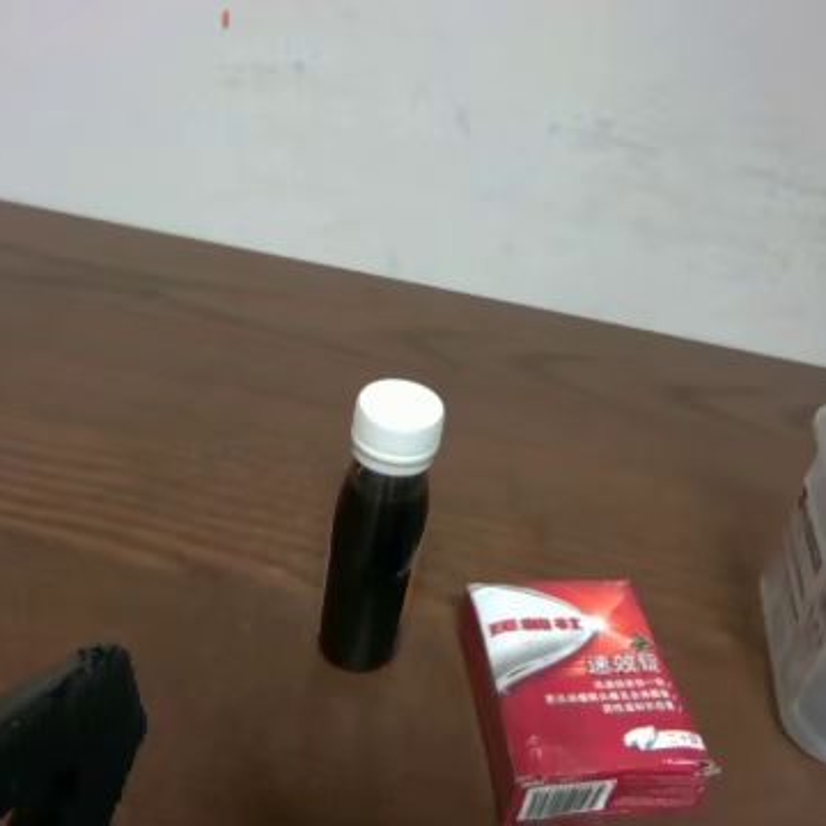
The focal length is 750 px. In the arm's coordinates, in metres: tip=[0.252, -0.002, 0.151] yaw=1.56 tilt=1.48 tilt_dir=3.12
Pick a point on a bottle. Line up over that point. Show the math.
Bottle: at (382, 515)
Going straight down, the gripper lands: below the picture
Offset right in the picture ≈ -0.012 m
Offset up in the picture ≈ 0.132 m
Picture right, in the arm's axes = (cos(yaw), sin(yaw)) = (cos(1.56), sin(1.56)) = (0.011, 1.000)
Picture up, in the arm's axes = (-sin(yaw), cos(yaw)) = (-1.000, 0.011)
Move = offset right × picture right + offset up × picture up = -0.012 × (0.011, 1.000) + 0.132 × (-1.000, 0.011) = (-0.132, -0.011) m
New position = tip + move = (0.252, -0.002) + (-0.132, -0.011) = (0.120, -0.013) m
Distance to move = √((-0.132)² + (-0.011)²) = 0.132 m
Already lined up (within 0.02 m)? 0.132 ≥ 0.02, so no
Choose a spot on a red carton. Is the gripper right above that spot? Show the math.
Red carton: at (595, 746)
Going straight down, the gripper lands: below the picture
Offset right in the picture ≈ 0.070 m
Offset up in the picture ≈ 0.088 m
Picture right, in the arm's axes = (cos(yaw), sin(yaw)) = (cos(1.56), sin(1.56)) = (0.011, 1.000)
Picture up, in the arm's axes = (-sin(yaw), cos(yaw)) = (-1.000, 0.011)
Move = offset right × picture right + offset up × picture up = 0.070 × (0.011, 1.000) + 0.088 × (-1.000, 0.011) = (-0.087, 0.071) m
New position = tip + move = (0.252, -0.002) + (-0.087, 0.071) = (0.165, 0.069) m
Distance to move = √((-0.087)² + 0.071²) = 0.112 m
Lined up (within 0.02 m)? 0.112 ≥ 0.02, so no
